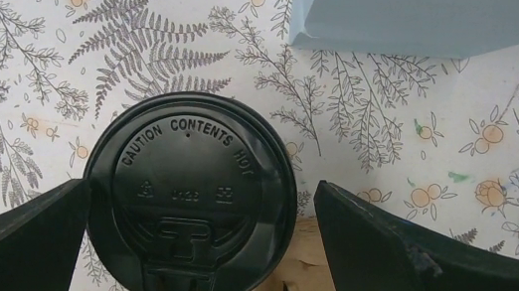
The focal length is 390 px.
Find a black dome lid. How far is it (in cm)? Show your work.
Position in the image: (190, 174)
Edges: (91, 200), (295, 200)
Size in pixels = 295 − 91 = 204 px
Physical size ≈ 7.8 cm
Depth = focal length × physical size / size in pixels = 390 × 7.8 / 204 = 14.9 cm
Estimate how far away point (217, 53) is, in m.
0.263
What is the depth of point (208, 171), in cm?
14.5
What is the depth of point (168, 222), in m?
0.148
